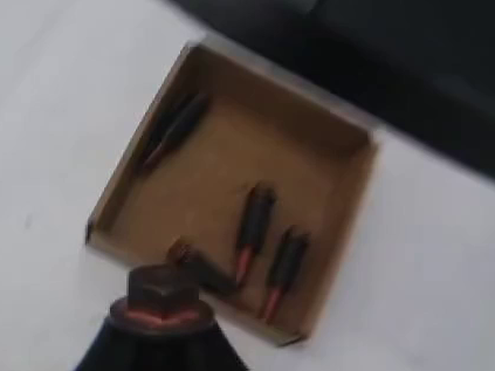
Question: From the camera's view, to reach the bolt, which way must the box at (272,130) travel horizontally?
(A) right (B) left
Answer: B

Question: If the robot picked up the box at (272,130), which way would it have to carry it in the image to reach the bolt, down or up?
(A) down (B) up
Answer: A

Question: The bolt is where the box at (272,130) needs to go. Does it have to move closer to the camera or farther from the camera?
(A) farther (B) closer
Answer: B

